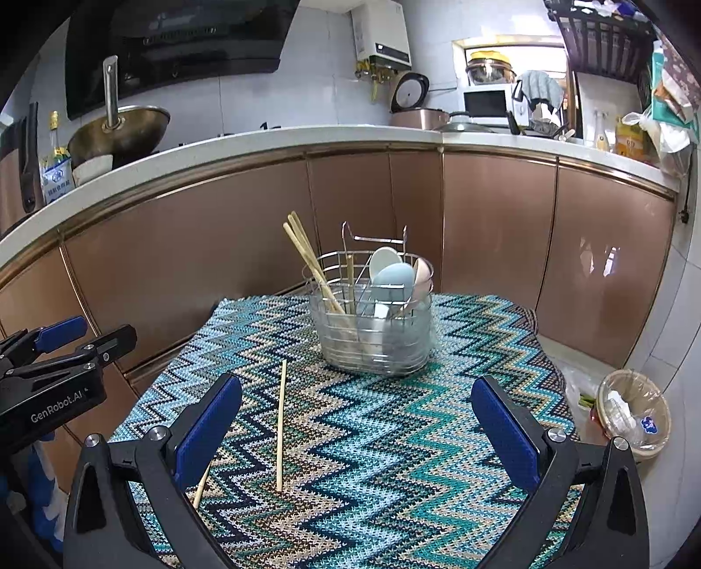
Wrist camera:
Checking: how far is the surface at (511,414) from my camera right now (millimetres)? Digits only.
79

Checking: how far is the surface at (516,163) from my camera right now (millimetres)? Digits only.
704

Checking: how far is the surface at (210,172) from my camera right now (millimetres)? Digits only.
426

